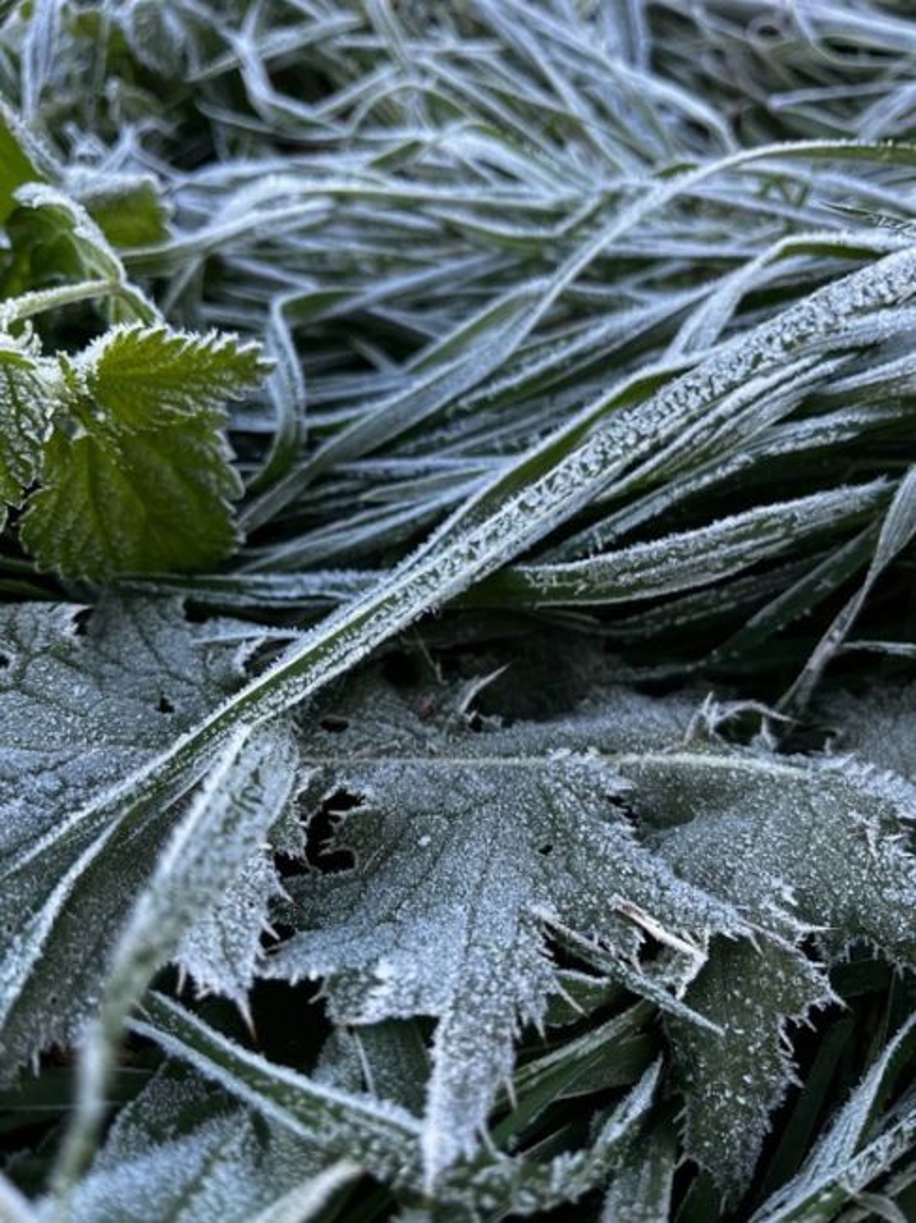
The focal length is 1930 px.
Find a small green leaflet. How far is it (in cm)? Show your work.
Pixel: (142, 456)
Opposite edges: (89, 576), (192, 335)
Size in pixels = sqrt((192 - 89)**2 + (576 - 335)**2) = 262 px
Physical size ~ 4.1 cm
Distance from the camera = focal length * physical size / size in pixels = 1930 * 4.1 / 262 = 30.2 cm
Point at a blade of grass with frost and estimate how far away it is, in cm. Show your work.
Pixel: (388, 1122)
Opposite edges: (132, 1028), (599, 1182)
Size in pixels = sqrt((599 - 132)**2 + (1182 - 1028)**2) = 492 px
Physical size ~ 6.0 cm
Distance from the camera = focal length * physical size / size in pixels = 1930 * 6.0 / 492 = 23.5 cm
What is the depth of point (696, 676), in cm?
32.1
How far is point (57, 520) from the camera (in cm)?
30.1
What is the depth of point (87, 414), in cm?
29.2
